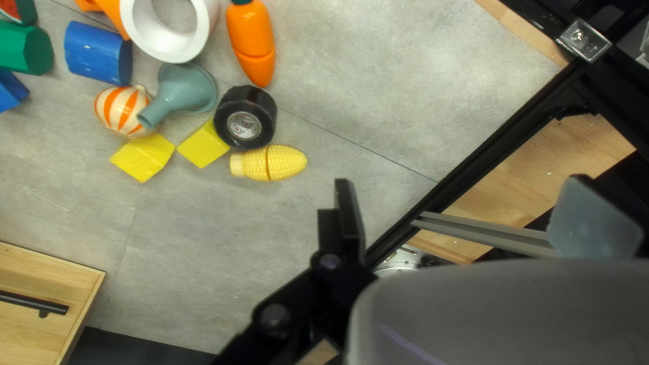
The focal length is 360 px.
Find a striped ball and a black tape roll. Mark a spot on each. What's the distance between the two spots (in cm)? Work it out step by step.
Striped ball: at (123, 109), depth ≈ 30.9 cm
Black tape roll: at (245, 117), depth ≈ 32.8 cm
Difference across the image ≈ 10.0 cm
Depth difference = 32.8 − 30.9 = 1.9 cm
Total distance = √(difference across the image² + depth difference²) = √(10.0² + 1.9²) = 10.2 cm
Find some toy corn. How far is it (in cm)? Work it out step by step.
Position in the image: (268, 162)
Edges: (230, 162), (307, 162)
Apparent size = 307 − 230 = 77 px
Physical size ≈ 7.9 cm
Distance = focal length × physical size / apparent size = 360 × 7.9 / 77 = 36.9 cm
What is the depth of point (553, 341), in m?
0.065
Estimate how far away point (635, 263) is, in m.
0.082
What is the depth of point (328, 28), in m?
0.302
